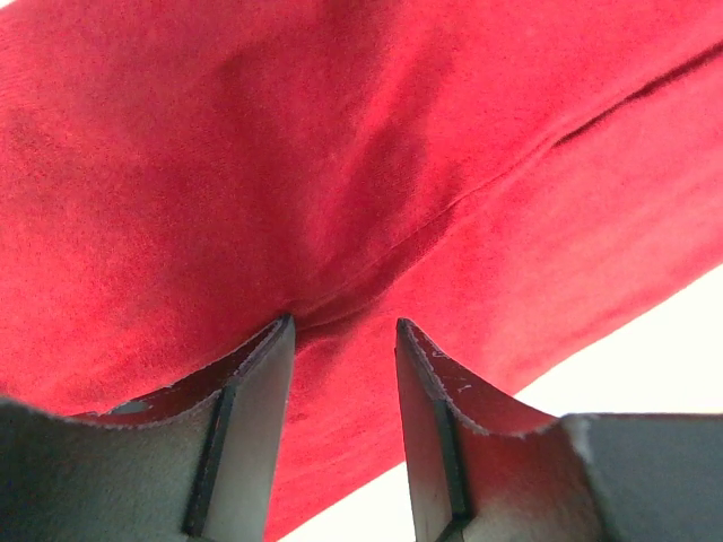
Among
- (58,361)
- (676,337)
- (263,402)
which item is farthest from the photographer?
(676,337)

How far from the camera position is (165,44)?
9.6 cm

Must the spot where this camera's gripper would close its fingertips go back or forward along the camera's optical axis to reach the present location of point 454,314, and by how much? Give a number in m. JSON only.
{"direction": "forward", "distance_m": 0.026}

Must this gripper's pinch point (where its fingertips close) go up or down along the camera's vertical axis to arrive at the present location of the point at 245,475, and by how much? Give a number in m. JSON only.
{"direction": "down", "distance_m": 0.025}

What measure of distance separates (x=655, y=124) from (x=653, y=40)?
3.4 cm

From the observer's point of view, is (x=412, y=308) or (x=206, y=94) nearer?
(x=206, y=94)

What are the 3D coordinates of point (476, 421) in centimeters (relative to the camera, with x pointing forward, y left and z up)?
(6.7, -1.8, -2.2)

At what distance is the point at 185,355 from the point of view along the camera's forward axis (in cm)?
14.3

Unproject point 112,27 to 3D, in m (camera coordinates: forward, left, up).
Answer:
(0.089, 0.050, 0.050)

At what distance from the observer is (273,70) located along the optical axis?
0.109 metres

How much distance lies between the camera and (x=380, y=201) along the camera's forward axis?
0.141 m

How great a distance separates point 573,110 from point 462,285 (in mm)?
69

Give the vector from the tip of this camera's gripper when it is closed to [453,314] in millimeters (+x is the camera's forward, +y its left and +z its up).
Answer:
(25, -43, 2)

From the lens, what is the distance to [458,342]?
0.184 meters

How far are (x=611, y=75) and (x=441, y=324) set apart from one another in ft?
0.334

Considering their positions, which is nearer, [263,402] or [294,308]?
[263,402]

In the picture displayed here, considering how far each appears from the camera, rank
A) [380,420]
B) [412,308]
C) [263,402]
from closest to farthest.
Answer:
1. [263,402]
2. [412,308]
3. [380,420]

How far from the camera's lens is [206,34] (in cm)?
9.7

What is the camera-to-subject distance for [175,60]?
10.0 cm

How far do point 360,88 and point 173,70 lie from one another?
0.046 meters

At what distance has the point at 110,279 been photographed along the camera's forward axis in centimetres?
12.4

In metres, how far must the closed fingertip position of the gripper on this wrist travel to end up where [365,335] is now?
0.018

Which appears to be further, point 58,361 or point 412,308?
point 412,308

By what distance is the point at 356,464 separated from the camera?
20.2 cm

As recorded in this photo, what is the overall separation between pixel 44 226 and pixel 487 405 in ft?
0.372

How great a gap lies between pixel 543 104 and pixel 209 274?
0.116m

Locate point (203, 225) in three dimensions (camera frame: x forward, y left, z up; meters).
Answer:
(0.128, 0.045, 0.014)
